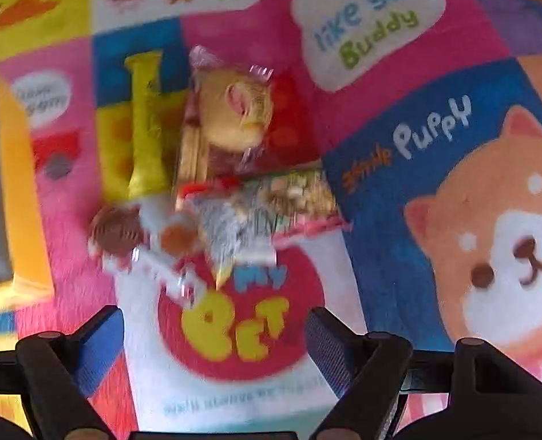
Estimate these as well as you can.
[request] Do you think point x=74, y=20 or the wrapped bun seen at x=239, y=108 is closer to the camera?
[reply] The wrapped bun seen at x=239, y=108.
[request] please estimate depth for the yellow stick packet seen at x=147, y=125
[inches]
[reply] 13.6 in.
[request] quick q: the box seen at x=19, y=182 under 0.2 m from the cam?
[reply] No.
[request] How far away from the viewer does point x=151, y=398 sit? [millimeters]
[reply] 302 mm.
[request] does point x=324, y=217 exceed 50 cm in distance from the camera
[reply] No.
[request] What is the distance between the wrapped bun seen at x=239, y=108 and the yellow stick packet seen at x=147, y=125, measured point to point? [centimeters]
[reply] 8.4 cm.
